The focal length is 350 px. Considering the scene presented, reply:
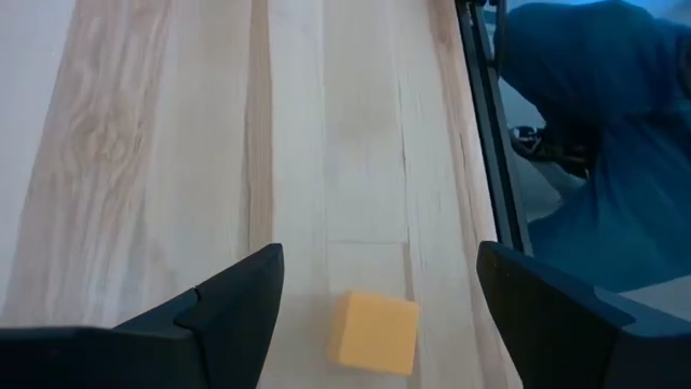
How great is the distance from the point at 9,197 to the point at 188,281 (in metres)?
0.085

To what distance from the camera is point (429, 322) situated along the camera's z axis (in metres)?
0.178

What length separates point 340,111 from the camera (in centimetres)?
20.5

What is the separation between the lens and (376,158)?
20.1 centimetres

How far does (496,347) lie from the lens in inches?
7.17

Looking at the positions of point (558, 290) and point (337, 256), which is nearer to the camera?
point (558, 290)

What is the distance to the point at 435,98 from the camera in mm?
226

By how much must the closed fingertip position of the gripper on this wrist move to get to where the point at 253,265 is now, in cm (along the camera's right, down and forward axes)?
(-3.4, -0.2, -2.2)

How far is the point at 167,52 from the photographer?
7.51 inches

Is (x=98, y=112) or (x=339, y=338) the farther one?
(x=98, y=112)

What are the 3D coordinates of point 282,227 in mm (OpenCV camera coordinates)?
(-33, 15, 175)

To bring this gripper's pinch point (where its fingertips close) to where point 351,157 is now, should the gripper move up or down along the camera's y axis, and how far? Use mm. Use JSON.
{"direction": "up", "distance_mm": 42}

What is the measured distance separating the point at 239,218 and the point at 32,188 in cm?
9.0

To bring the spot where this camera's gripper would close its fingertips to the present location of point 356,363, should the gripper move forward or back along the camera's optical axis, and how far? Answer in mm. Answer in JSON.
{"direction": "forward", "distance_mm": 25}

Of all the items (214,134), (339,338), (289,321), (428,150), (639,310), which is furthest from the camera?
(428,150)

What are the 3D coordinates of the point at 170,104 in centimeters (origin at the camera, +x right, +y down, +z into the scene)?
(-9.4, -4.9, 18.2)

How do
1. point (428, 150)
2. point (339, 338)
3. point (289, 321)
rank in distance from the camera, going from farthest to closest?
1. point (428, 150)
2. point (289, 321)
3. point (339, 338)

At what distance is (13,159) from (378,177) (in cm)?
17.3

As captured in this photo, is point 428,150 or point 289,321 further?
point 428,150

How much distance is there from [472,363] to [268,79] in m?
0.189

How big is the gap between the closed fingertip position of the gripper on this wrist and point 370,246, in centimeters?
7.4

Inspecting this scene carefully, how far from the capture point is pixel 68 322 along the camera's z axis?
142 millimetres

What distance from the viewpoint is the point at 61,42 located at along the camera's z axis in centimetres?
17.8

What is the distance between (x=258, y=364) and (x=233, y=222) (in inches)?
3.79

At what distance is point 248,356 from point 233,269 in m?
0.020

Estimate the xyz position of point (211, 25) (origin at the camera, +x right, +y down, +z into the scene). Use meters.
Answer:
(-0.081, -0.101, 0.203)

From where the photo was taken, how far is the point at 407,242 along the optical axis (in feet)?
0.620
